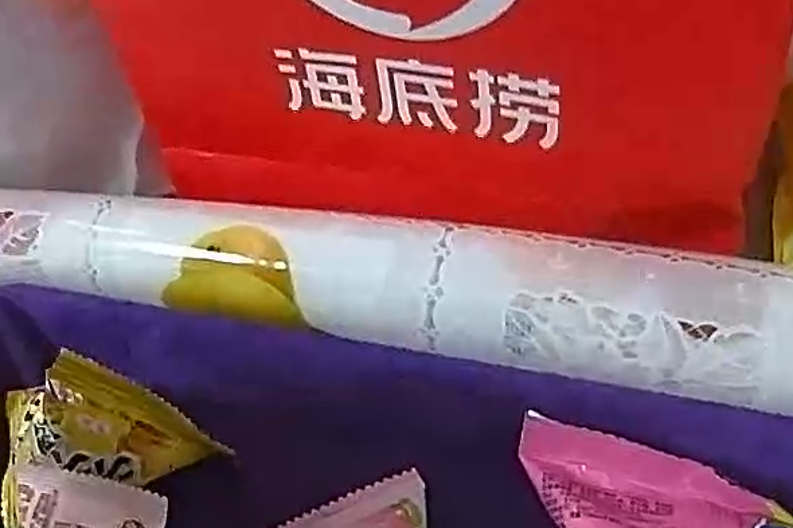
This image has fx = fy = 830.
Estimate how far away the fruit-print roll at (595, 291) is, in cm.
24.1
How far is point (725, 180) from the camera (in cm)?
24.5
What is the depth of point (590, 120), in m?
0.239
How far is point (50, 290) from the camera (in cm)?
28.3
